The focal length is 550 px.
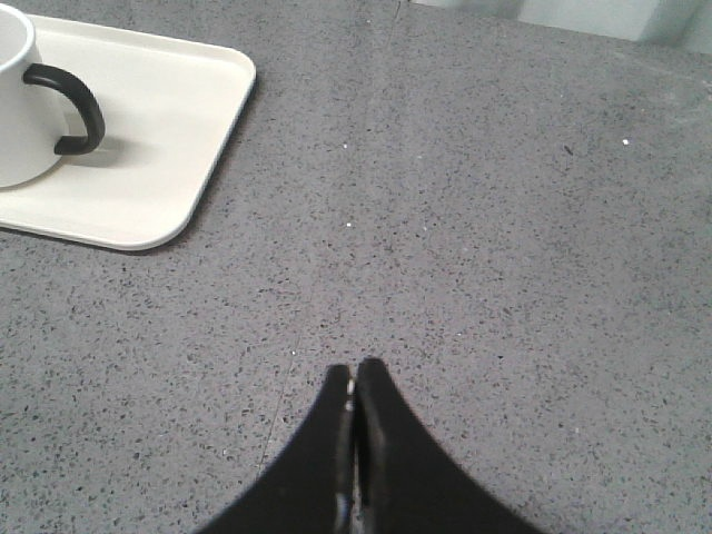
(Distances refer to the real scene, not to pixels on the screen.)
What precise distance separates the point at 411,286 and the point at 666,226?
0.200 metres

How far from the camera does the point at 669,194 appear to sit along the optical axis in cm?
42.0

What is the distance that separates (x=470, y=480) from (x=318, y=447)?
0.073ft

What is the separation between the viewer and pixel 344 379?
0.104 meters

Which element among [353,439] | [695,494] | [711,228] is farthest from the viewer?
[711,228]

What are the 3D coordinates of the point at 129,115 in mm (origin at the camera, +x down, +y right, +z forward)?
(-108, -172, 427)

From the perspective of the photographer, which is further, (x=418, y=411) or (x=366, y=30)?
(x=366, y=30)

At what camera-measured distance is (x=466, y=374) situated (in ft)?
1.037

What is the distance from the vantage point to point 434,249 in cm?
37.0

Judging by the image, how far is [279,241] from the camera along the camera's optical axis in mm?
364

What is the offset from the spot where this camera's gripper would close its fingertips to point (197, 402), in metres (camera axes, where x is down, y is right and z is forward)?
(0.047, -0.086, 0.179)

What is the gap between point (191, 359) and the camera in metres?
0.309

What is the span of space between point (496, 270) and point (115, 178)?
27.0 centimetres

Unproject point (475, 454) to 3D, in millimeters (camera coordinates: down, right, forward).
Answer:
(105, 65, 289)

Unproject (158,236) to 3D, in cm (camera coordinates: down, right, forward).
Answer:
(-1.1, -12.2, 34.5)

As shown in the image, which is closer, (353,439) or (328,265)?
(353,439)

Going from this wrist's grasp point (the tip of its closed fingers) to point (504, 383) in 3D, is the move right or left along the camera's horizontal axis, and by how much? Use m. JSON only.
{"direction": "right", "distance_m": 0.084}

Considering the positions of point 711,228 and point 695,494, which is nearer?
point 695,494

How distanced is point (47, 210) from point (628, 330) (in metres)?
0.380

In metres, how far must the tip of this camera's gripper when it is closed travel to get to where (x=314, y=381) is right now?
0.196

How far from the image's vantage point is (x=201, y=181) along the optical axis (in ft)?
1.232

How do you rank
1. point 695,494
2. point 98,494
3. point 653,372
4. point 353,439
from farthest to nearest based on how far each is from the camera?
point 653,372
point 695,494
point 98,494
point 353,439

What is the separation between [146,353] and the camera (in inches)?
12.20

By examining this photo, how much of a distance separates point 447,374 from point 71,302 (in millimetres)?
224

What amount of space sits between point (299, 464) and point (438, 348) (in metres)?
0.257

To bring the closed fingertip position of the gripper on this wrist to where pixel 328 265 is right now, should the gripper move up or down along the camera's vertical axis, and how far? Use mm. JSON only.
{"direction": "up", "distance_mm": 25}

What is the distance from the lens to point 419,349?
1.061 ft
